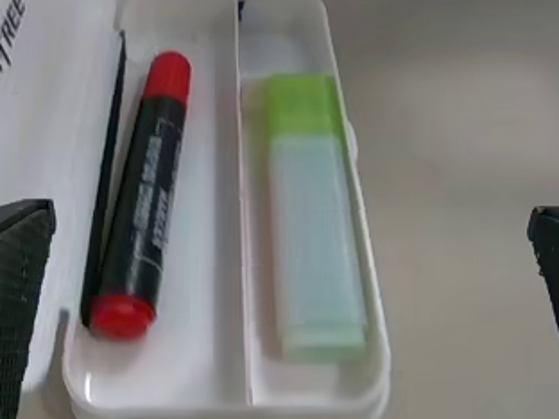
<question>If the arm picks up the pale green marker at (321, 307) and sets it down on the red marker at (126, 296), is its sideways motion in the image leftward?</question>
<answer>yes</answer>
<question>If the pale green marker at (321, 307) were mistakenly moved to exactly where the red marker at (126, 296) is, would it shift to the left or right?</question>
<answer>left</answer>
